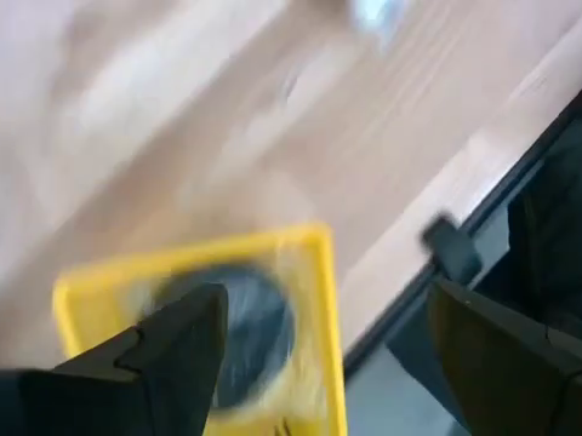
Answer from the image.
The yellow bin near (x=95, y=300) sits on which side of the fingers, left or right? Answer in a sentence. To line up with the yellow bin, the gripper must shift left.
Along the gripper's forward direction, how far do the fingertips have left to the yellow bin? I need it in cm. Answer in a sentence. Along the tool axis, the yellow bin sits beyond the tool tip by 4.5 cm.
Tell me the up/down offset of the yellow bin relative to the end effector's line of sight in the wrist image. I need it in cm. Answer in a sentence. In the eye-in-hand camera, the up/down gap between the gripper's aim and the yellow bin is 3.1 cm down.
